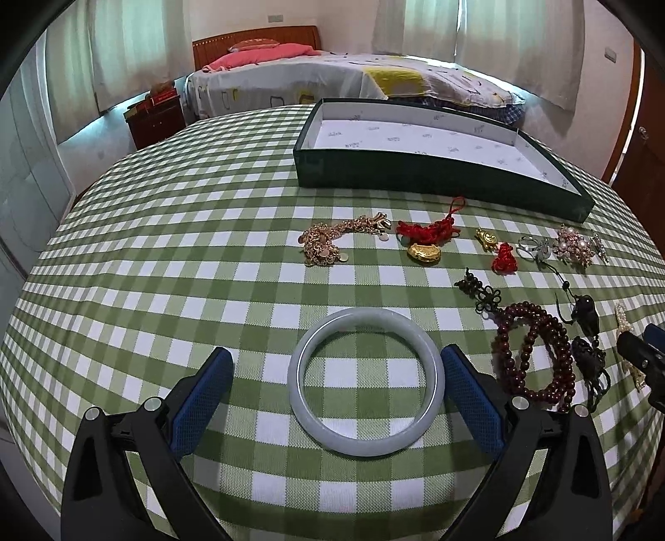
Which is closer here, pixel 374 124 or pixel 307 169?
pixel 307 169

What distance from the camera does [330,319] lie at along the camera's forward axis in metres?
0.123

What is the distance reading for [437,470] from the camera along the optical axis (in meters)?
0.080

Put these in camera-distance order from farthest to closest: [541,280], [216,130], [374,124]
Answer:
1. [216,130]
2. [374,124]
3. [541,280]

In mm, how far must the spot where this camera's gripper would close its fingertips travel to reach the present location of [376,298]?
33

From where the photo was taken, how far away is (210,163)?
0.253 meters

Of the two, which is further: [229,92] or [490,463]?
[229,92]

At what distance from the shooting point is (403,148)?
0.258 meters

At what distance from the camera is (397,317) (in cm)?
12.2

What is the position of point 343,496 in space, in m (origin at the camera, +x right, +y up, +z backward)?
(0.003, -0.088, -0.076)

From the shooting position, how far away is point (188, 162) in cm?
26.4

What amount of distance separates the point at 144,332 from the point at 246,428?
3.47 inches

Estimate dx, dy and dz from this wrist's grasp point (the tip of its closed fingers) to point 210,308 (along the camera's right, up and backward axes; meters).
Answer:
(-0.072, 0.017, -0.002)

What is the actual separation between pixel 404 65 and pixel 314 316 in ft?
3.800

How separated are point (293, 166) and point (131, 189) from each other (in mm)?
228

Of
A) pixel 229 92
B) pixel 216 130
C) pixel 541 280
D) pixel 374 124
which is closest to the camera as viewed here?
pixel 541 280

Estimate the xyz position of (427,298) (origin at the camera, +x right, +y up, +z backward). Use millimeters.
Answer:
(51, -11, -136)

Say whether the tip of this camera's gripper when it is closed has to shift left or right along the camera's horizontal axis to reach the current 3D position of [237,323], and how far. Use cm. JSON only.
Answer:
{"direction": "left", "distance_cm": 5.2}

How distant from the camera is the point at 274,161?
0.242 m

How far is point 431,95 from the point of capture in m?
0.586

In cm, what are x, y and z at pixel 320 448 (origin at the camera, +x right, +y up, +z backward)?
(-0.7, -7.1, -9.0)

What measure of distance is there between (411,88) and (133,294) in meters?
0.757

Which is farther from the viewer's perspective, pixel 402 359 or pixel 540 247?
pixel 540 247

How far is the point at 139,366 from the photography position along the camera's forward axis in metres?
0.107

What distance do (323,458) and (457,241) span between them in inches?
6.17

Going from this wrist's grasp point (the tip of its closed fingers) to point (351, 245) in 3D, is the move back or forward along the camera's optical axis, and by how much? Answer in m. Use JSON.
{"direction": "forward", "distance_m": 0.032}

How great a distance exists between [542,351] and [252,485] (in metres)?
0.166
